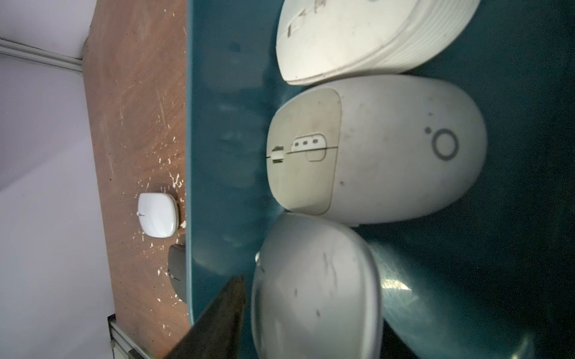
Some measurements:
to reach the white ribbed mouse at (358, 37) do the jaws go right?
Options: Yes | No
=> Yes
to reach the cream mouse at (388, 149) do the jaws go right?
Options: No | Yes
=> Yes
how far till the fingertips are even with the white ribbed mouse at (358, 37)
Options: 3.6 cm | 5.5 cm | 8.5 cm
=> 3.6 cm
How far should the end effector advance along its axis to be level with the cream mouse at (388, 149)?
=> 0.8 cm
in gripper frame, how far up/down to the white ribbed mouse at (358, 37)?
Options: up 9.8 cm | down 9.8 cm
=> up 9.8 cm
